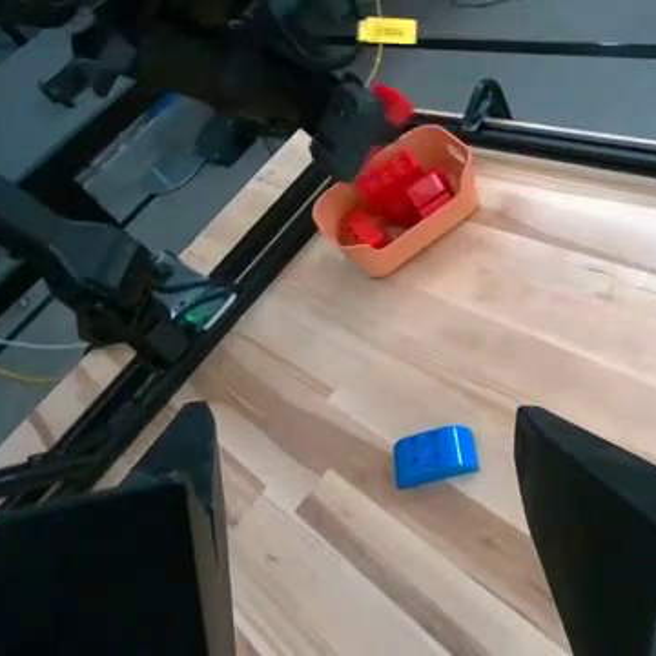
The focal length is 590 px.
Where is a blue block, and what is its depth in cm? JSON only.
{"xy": [436, 454], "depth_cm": 42.7}
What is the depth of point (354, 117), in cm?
36.7
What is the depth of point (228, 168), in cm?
263.8
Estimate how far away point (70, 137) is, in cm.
82.2
